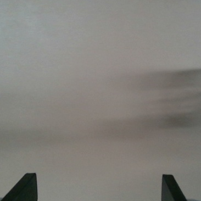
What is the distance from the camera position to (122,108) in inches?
14.62

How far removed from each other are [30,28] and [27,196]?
281 millimetres

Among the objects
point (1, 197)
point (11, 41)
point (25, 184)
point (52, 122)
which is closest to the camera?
point (25, 184)

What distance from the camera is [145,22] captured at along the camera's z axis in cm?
33.5

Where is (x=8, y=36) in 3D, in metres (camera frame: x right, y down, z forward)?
(-0.146, -0.104, 0.352)

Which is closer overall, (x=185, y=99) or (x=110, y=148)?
(x=185, y=99)

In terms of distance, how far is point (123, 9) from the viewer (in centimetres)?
33.2

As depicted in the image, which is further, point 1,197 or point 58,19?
point 1,197

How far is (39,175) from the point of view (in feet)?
1.351

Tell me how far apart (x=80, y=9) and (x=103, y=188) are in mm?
326

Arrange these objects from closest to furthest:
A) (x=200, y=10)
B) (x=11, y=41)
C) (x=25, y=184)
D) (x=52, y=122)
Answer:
1. (x=25, y=184)
2. (x=200, y=10)
3. (x=11, y=41)
4. (x=52, y=122)

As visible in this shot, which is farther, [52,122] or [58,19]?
[52,122]

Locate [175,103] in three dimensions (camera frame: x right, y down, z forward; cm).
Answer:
(13.2, 0.5, 36.4)

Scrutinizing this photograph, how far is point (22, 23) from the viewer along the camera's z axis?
0.346 metres

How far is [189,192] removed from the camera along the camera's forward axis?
1.333ft

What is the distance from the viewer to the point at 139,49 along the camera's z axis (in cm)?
34.5

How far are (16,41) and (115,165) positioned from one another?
0.277 metres

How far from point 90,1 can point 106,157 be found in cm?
26.9

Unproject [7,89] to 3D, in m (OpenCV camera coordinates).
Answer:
(-0.158, -0.019, 0.374)

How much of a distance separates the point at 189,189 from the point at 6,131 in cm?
36.5

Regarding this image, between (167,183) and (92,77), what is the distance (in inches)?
10.06

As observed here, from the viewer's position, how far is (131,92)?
363 millimetres

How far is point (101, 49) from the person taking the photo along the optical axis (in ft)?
1.144
